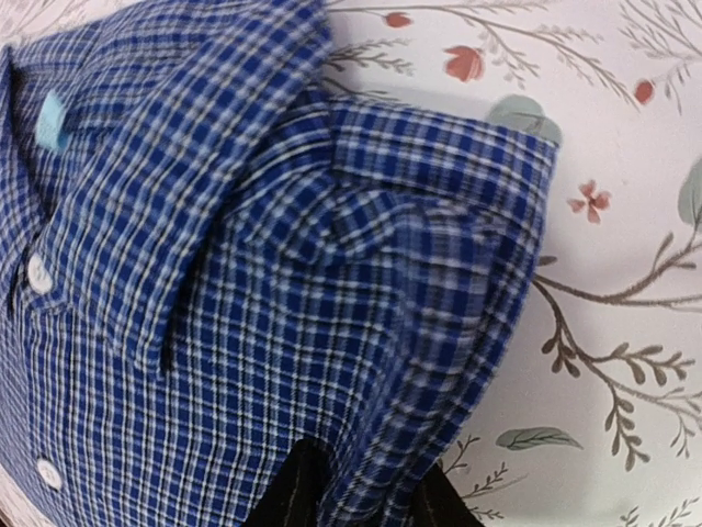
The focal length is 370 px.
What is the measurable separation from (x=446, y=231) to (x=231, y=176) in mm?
47

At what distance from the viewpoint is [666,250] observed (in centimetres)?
7.4

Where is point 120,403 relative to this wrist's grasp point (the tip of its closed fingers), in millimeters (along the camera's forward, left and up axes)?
(0, 73, 9)

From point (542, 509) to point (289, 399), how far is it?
0.268 feet

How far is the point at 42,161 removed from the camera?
0.091m

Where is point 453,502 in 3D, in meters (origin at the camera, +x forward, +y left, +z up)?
(0.061, -0.020, -0.047)

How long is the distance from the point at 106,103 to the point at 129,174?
0.034m

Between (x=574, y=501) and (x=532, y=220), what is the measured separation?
0.274 feet

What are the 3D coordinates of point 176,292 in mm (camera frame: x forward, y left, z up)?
(81, 41, -7)

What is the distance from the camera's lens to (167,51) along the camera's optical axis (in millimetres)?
90

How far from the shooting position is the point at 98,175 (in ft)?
0.254

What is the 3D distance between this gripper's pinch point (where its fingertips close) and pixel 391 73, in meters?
0.105

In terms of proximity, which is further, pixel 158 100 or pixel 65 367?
pixel 65 367

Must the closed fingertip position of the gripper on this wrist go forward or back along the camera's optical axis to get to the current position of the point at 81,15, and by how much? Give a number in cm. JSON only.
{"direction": "forward", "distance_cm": 5.2}

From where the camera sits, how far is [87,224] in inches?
3.10

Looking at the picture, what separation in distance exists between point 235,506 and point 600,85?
0.157 metres

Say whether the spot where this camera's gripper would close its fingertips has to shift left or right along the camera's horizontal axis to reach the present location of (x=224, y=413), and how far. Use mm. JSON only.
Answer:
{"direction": "left", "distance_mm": 35}

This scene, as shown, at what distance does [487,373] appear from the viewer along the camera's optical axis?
77 mm

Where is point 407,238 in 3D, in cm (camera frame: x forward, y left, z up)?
(6.7, -1.0, 0.4)

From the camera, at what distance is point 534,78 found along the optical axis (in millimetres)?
83

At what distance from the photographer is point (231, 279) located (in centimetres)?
8.5

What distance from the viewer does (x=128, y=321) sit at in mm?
81

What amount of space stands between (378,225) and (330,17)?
0.074 m

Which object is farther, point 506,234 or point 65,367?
point 65,367
